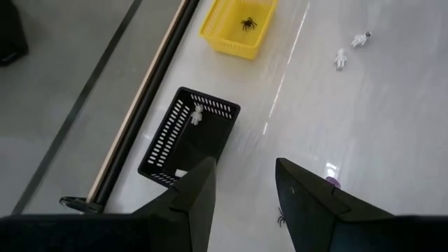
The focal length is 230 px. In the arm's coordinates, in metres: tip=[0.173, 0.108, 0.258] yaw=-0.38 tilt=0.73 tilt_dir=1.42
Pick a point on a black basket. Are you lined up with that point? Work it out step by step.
Black basket: pixel (187, 136)
Where the gripper would land if lowered vertically: (268, 199)
Error right in the image: about -0.135 m
Error up in the image: about 0.108 m
Image right, in the arm's axes = (cos(yaw), sin(yaw)) = (cos(-0.38), sin(-0.38)) = (0.929, -0.371)
Image up, in the arm's axes = (-sin(yaw), cos(yaw)) = (0.371, 0.929)
Move = error right * image right + error up * image up = -0.135 * (0.929, -0.371) + 0.108 * (0.371, 0.929) = (-0.085, 0.150) m
Target = tip + move = (0.173, 0.108) + (-0.085, 0.150) = (0.088, 0.258) m
Length of the move = sqrt((-0.085)^2 + 0.150^2) = 0.172 m
Lined up (within 0.02 m)? 0.172 >= 0.02, so no
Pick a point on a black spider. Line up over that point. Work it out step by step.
Black spider: pixel (248, 22)
Where the gripper would land if lowered vertically: (268, 199)
Error right in the image: about -0.016 m
Error up in the image: about 0.338 m
Image right, in the arm's axes = (cos(yaw), sin(yaw)) = (cos(-0.38), sin(-0.38)) = (0.929, -0.371)
Image up, in the arm's axes = (-sin(yaw), cos(yaw)) = (0.371, 0.929)
Move = error right * image right + error up * image up = -0.016 * (0.929, -0.371) + 0.338 * (0.371, 0.929) = (0.111, 0.320) m
Target = tip + move = (0.173, 0.108) + (0.111, 0.320) = (0.284, 0.428) m
Length of the move = sqrt(0.111^2 + 0.320^2) = 0.339 m
Lined up already (within 0.02 m)? 0.339 >= 0.02, so no
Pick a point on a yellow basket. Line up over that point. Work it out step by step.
Yellow basket: pixel (234, 25)
Where the gripper would land if lowered vertically: (268, 199)
Error right in the image: about -0.043 m
Error up in the image: about 0.338 m
Image right, in the arm's axes = (cos(yaw), sin(yaw)) = (cos(-0.38), sin(-0.38)) = (0.929, -0.371)
Image up, in the arm's axes = (-sin(yaw), cos(yaw)) = (0.371, 0.929)
Move = error right * image right + error up * image up = -0.043 * (0.929, -0.371) + 0.338 * (0.371, 0.929) = (0.085, 0.330) m
Target = tip + move = (0.173, 0.108) + (0.085, 0.330) = (0.258, 0.438) m
Length of the move = sqrt(0.085^2 + 0.330^2) = 0.341 m
Lined up already (within 0.02 m)? 0.341 >= 0.02, so no
